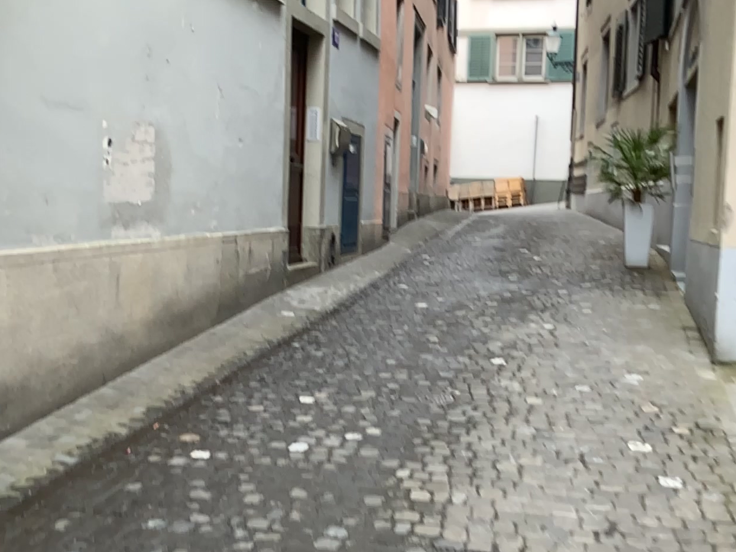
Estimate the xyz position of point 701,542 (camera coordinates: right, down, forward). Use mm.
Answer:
(1159, 930, 3242)

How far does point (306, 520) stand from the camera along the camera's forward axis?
11.1 ft

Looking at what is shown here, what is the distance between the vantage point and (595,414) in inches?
182

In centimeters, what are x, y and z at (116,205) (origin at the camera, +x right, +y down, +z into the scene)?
(-132, -37, 497)

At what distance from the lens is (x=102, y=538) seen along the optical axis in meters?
3.20

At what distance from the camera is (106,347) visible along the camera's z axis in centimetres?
497

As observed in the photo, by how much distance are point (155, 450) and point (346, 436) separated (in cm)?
84

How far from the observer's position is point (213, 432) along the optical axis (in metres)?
4.30

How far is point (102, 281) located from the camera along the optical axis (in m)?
4.88

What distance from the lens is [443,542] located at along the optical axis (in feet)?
10.6

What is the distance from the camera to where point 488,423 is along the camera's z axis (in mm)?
4462

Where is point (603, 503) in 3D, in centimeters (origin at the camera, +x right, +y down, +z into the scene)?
(90, 87, 358)

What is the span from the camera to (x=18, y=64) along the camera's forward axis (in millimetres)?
4110
